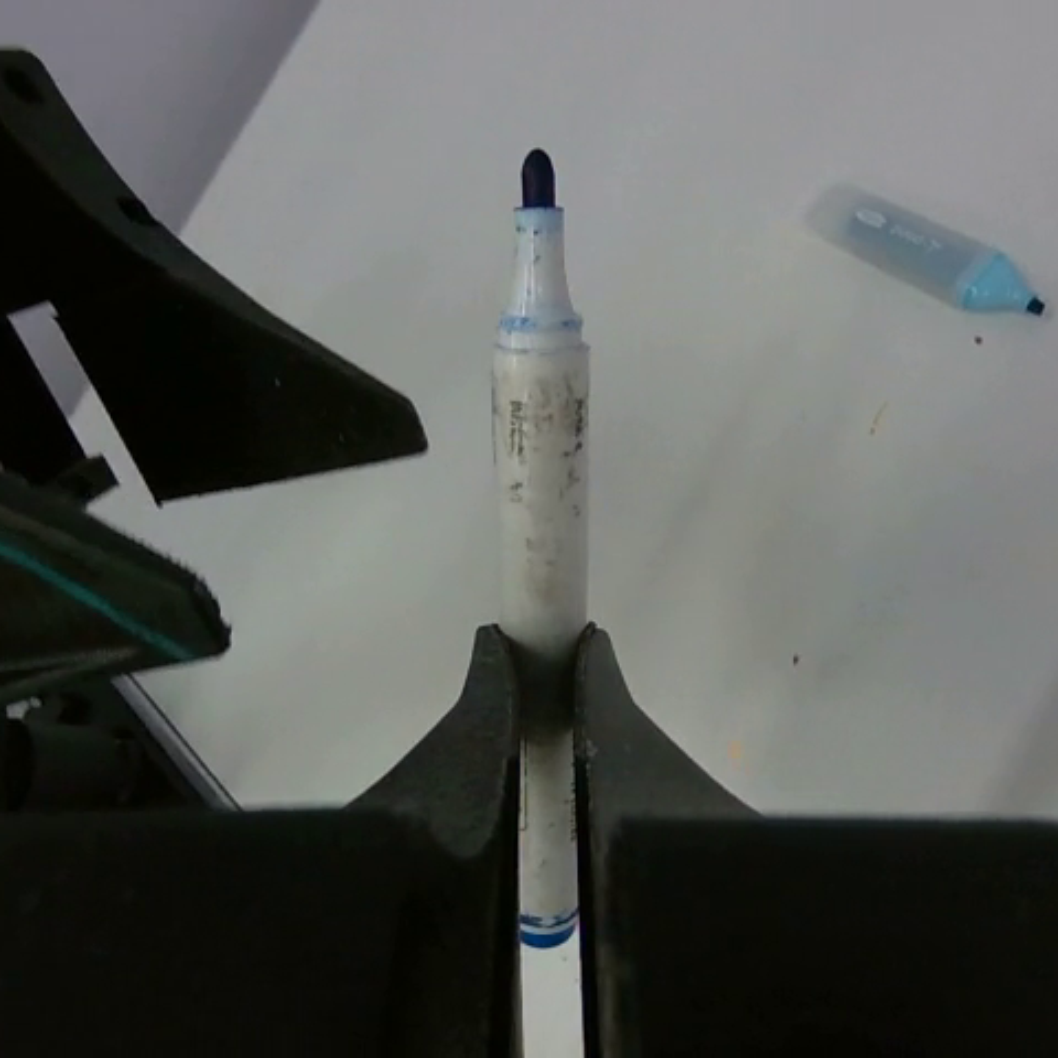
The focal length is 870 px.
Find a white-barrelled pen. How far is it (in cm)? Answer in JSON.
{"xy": [541, 353], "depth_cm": 12.1}
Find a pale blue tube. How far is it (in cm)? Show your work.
Position in the image: (944, 263)
Opposite edges: (916, 285), (944, 227)
Apparent span = √((944 − 916)² + (285 − 227)²) = 64 px
True span ≈ 2.4 cm
Depth = focal length × true span / apparent span = 870 × 2.4 / 64 = 32.6 cm
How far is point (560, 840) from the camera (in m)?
0.144
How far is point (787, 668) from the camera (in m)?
0.319
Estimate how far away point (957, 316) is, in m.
0.327
